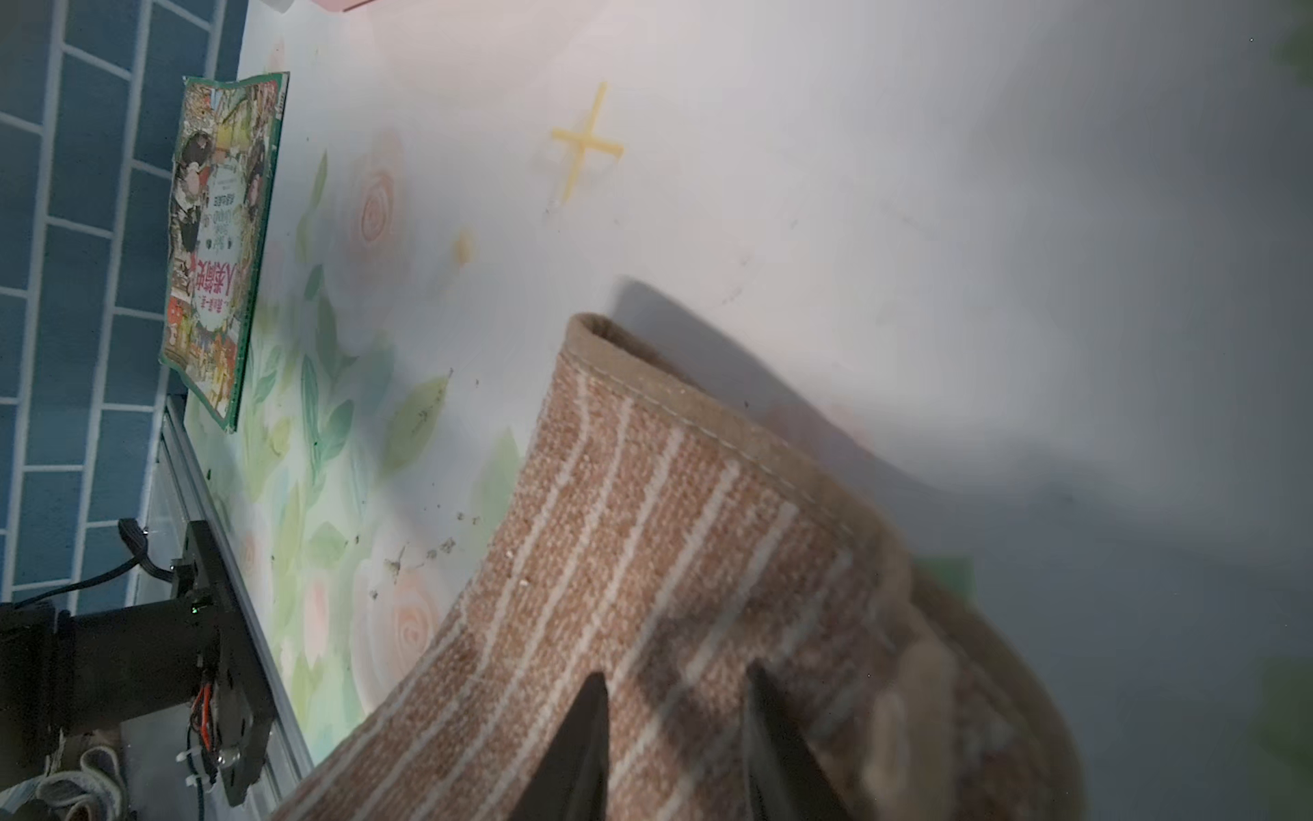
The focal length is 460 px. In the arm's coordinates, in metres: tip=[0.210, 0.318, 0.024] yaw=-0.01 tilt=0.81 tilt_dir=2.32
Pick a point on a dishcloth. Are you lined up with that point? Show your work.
Dishcloth: at (641, 553)
Going straight down, the gripper lands at: (669, 679)
Gap right in the picture ≈ -0.007 m
Gap up in the picture ≈ 0.023 m
Picture right, in the arm's axes = (cos(yaw), sin(yaw)) = (cos(-0.01), sin(-0.01)) = (1.000, -0.010)
Picture up, in the arm's axes = (-sin(yaw), cos(yaw)) = (0.010, 1.000)
Move = gap right * picture right + gap up * picture up = -0.007 * (1.000, -0.010) + 0.023 * (0.010, 1.000) = (-0.007, 0.023) m
Target = tip + move = (0.210, 0.318) + (-0.007, 0.023) = (0.203, 0.341) m
Distance to move = sqrt((-0.007)^2 + 0.023^2) = 0.024 m
Lined up (within 0.02 m)? 0.024 >= 0.02, so no
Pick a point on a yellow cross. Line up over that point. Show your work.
Yellow cross: at (585, 143)
Going straight down, the gripper lands at: (669, 679)
Gap right in the picture ≈ -0.035 m
Gap up in the picture ≈ 0.129 m
Picture right, in the arm's axes = (cos(yaw), sin(yaw)) = (cos(-0.01), sin(-0.01)) = (1.000, -0.010)
Picture up, in the arm's axes = (-sin(yaw), cos(yaw)) = (0.010, 1.000)
Move = gap right * picture right + gap up * picture up = -0.035 * (1.000, -0.010) + 0.129 * (0.010, 1.000) = (-0.034, 0.129) m
Target = tip + move = (0.210, 0.318) + (-0.034, 0.129) = (0.176, 0.447) m
Distance to move = sqrt((-0.034)^2 + 0.129^2) = 0.133 m
Lined up to begin with (within 0.02 m)? 0.133 >= 0.02, so no
